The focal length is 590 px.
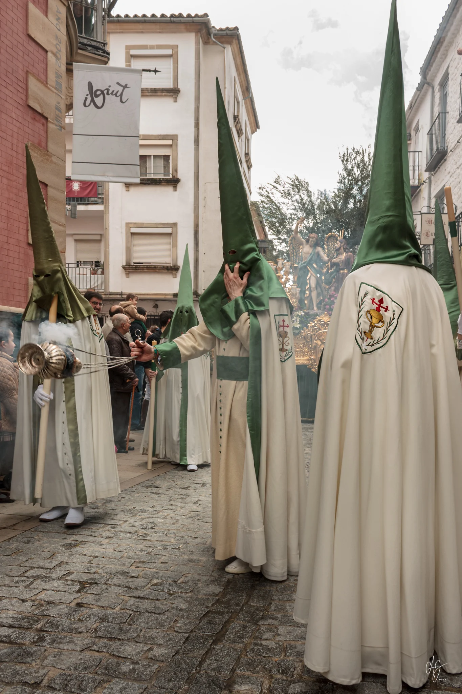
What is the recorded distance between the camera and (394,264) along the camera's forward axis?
2.54m

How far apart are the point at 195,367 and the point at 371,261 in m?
5.67

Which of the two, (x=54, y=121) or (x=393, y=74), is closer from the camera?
(x=393, y=74)

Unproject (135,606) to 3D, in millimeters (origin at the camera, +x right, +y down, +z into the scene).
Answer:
(-535, 1446, 3273)

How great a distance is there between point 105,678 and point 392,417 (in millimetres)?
1658

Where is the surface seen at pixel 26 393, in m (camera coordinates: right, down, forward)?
(-1.72, 0.39, 4.95)

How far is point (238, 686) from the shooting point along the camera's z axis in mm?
2461

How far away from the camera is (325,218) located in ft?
76.5

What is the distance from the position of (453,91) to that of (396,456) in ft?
48.8

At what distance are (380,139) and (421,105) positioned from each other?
1813 cm

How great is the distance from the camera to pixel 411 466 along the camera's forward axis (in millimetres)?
2369

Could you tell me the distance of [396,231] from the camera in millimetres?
2555

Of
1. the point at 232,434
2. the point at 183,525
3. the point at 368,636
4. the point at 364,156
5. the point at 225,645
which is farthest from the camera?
the point at 364,156

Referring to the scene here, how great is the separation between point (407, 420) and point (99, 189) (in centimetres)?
2168

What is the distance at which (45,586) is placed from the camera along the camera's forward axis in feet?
11.6

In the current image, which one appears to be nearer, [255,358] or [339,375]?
[339,375]

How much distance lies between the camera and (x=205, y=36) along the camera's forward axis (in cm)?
2180

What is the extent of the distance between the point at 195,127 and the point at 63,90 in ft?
44.9

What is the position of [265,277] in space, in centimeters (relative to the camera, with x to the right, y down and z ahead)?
(24, -48, 407)

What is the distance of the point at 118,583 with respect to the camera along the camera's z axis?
3607mm

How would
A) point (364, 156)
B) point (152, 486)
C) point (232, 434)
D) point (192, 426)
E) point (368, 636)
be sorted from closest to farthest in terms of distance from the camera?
1. point (368, 636)
2. point (232, 434)
3. point (152, 486)
4. point (192, 426)
5. point (364, 156)

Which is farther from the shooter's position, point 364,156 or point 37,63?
point 364,156

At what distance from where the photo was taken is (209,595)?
3.47 m
